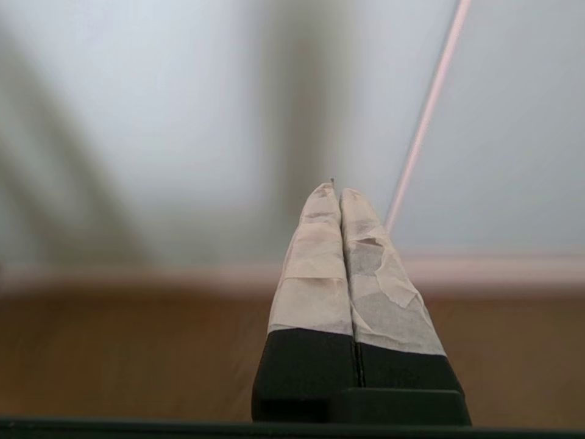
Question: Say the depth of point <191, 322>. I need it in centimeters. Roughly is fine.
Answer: Around 89 cm.

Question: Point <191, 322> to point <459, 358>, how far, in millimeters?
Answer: Around 604 mm.

